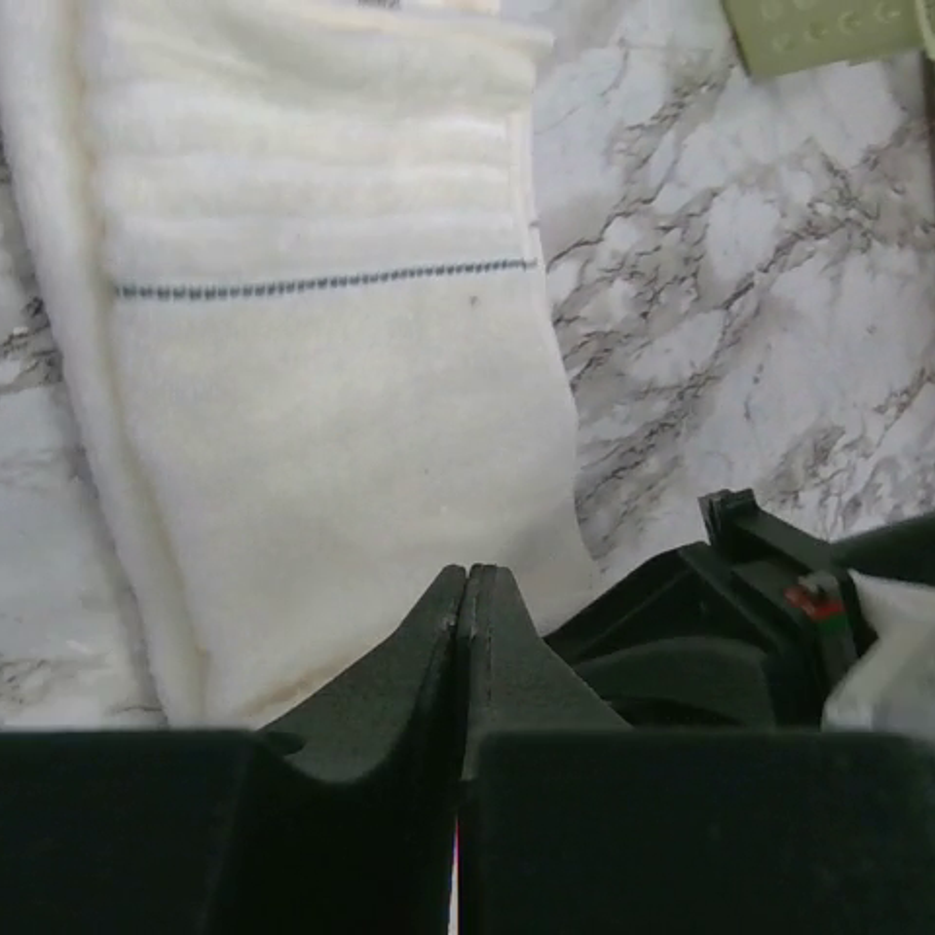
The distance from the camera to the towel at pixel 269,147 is 23.2 cm.
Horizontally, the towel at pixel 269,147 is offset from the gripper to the left.
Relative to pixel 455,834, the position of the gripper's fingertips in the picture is higher.
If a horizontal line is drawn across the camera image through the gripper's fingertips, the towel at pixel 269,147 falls above it.
